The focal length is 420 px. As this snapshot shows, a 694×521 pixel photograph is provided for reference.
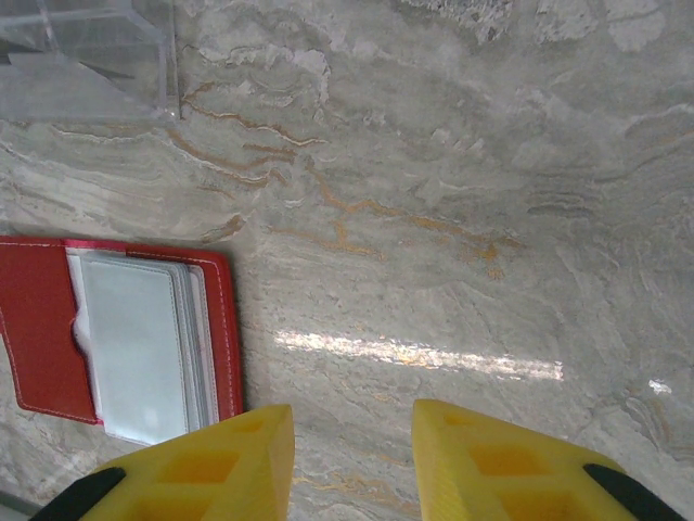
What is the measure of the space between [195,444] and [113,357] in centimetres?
15.9

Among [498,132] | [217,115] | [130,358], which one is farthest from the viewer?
[130,358]

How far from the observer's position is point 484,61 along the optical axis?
0.400 feet

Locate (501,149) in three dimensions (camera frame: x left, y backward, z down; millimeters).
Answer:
(-46, -126, -33)

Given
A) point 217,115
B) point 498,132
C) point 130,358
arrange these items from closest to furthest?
point 498,132 < point 217,115 < point 130,358

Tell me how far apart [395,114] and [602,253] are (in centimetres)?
7.5

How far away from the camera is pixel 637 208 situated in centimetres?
11.7

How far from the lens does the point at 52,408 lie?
23.9cm

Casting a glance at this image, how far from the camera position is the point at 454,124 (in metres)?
0.129

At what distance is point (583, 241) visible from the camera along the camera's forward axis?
0.124 meters

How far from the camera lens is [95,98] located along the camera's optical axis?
7.14 inches

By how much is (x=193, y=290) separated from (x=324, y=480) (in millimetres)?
101

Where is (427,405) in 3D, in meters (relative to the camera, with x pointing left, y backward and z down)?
(-0.016, -0.086, 0.029)

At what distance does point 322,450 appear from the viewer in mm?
183

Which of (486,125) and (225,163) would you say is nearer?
(486,125)

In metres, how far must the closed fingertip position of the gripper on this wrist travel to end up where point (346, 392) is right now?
0.079

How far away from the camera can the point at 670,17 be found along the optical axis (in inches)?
4.09

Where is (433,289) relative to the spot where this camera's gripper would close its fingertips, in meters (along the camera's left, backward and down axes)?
(-0.028, -0.052, -0.026)

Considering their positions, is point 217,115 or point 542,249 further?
point 217,115

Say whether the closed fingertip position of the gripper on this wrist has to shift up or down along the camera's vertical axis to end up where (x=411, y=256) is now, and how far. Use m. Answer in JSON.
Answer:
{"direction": "up", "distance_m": 0.037}

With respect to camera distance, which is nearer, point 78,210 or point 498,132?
point 498,132

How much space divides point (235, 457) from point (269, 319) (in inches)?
4.27

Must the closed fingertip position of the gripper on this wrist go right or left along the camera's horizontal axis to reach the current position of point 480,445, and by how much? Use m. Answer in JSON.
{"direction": "right", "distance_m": 0.021}

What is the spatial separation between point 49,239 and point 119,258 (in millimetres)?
53

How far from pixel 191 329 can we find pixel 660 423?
173 millimetres

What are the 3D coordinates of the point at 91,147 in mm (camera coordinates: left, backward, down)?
(116, -190, -51)

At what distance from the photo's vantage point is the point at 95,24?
171mm
